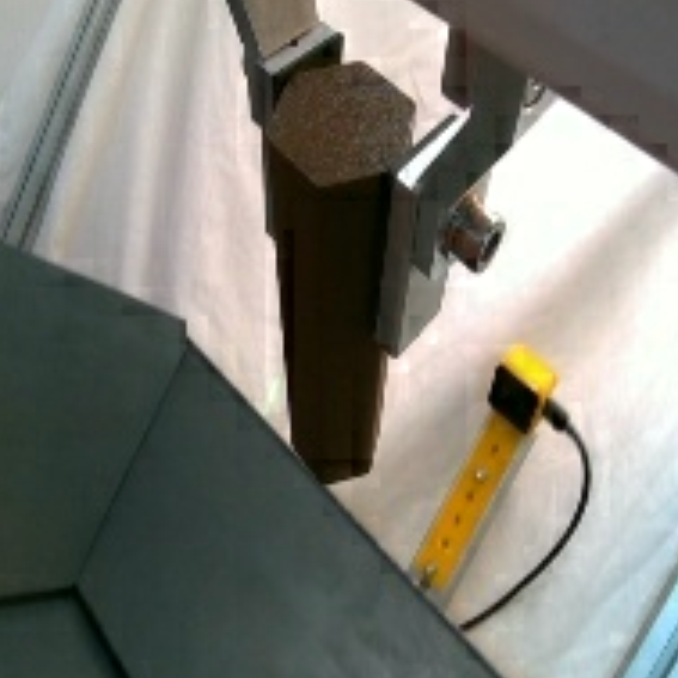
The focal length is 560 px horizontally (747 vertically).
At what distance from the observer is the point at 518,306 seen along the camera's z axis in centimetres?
56.2

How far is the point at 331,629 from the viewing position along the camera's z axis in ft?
1.42

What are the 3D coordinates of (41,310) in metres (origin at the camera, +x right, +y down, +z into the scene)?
(-0.242, -0.018, 0.446)

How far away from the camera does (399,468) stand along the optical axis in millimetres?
583

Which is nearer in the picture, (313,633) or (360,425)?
(360,425)

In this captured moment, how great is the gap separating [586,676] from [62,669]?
42.5cm

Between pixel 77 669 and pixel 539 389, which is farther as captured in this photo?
pixel 539 389

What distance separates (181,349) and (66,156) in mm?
425

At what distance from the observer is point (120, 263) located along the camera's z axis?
0.79 metres

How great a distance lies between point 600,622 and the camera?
1.589ft

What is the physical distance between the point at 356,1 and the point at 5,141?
583 millimetres

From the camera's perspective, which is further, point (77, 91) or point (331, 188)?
point (77, 91)

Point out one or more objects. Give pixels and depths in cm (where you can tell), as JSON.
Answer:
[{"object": "dark brown flat-sided peg", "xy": [331, 256], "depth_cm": 12.5}, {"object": "black cable", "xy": [586, 478]}]

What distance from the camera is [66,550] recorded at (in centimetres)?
43.5

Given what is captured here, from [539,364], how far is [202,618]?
316 mm

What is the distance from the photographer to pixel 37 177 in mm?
858

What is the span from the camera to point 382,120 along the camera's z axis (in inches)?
4.89

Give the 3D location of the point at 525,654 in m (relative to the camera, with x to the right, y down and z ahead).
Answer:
(0.169, 0.215, 0.505)
